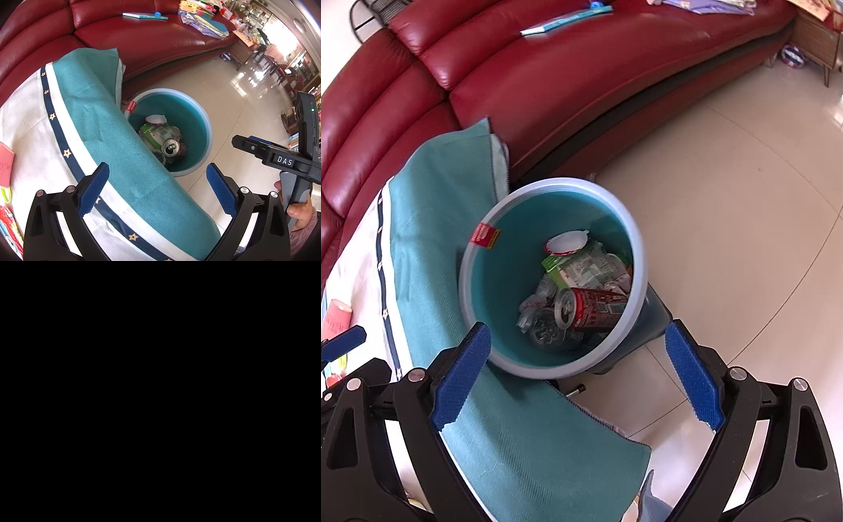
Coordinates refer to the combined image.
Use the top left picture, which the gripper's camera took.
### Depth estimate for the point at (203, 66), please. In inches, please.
It's 45.3 inches away.

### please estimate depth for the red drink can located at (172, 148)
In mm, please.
That's 338 millimetres.

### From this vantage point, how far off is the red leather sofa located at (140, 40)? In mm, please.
Maybe 458 millimetres.

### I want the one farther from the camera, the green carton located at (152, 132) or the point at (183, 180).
Probably the point at (183, 180).

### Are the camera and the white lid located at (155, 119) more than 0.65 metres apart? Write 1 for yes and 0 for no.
0

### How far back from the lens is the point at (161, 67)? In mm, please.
Roughly 598 millimetres from the viewpoint.

